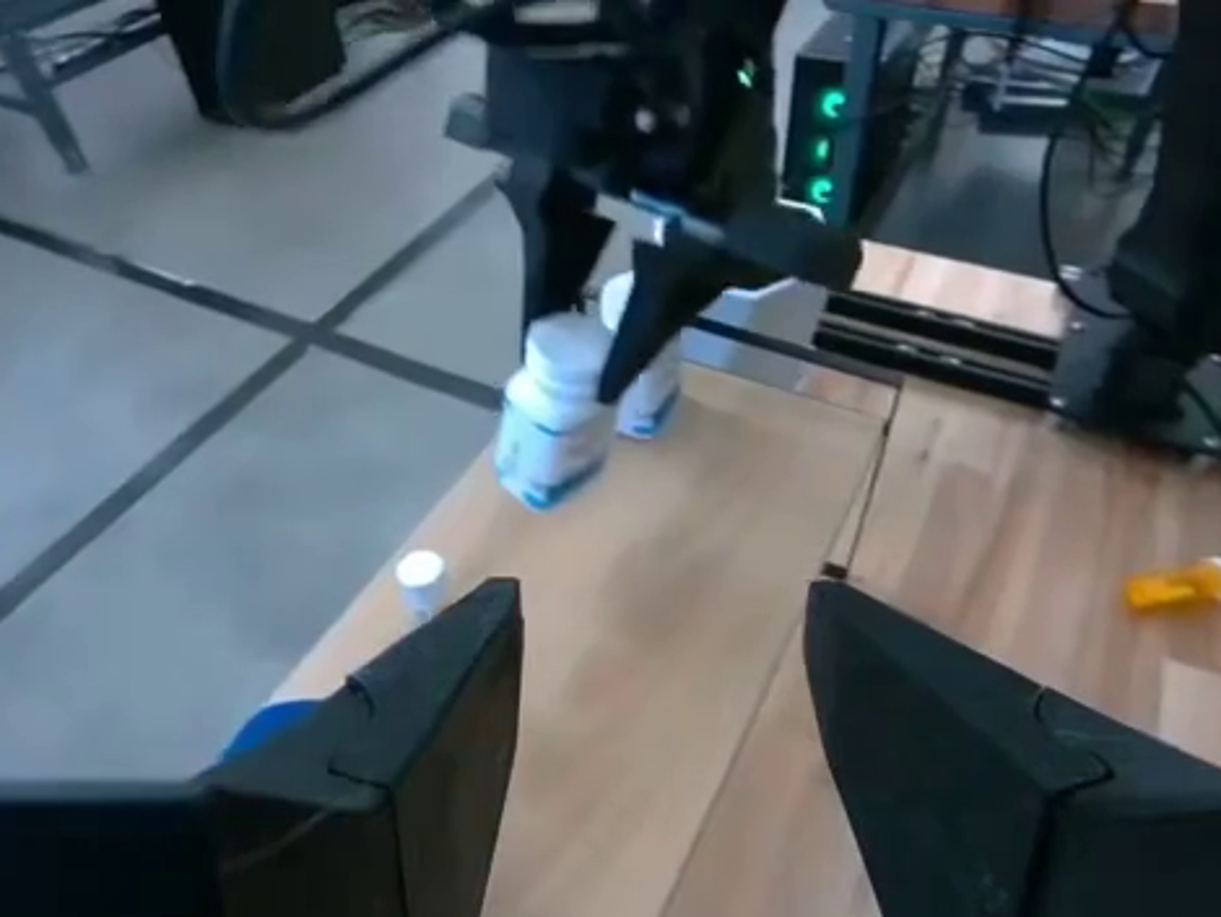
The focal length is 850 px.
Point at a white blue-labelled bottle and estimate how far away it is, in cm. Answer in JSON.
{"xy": [554, 440], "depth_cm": 40.6}
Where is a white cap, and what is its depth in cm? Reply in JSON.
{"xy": [422, 570], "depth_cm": 34.0}
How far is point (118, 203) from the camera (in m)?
2.711
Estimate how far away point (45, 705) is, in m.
1.481
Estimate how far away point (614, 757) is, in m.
0.349
